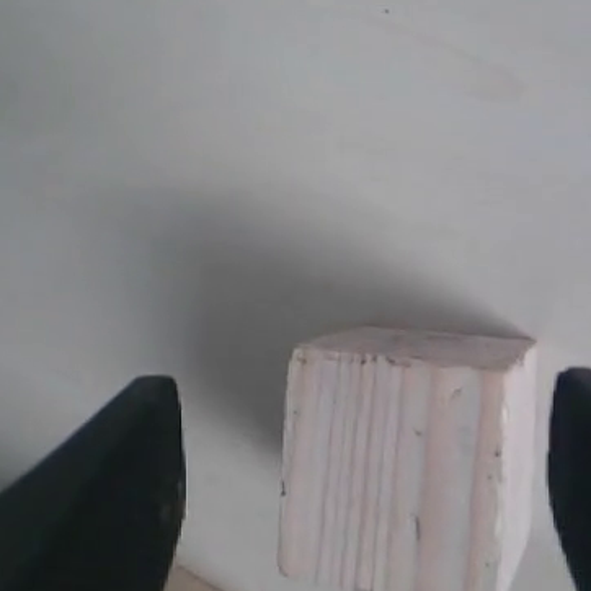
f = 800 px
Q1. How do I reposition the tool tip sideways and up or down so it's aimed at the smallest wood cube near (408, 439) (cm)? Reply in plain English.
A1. You point straight at the smallest wood cube near (408, 439) after moving 1.0 cm to the right and 3.4 cm down.

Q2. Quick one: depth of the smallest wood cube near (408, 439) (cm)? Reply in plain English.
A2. The distance between the lens and the smallest wood cube near (408, 439) is 17.4 cm.

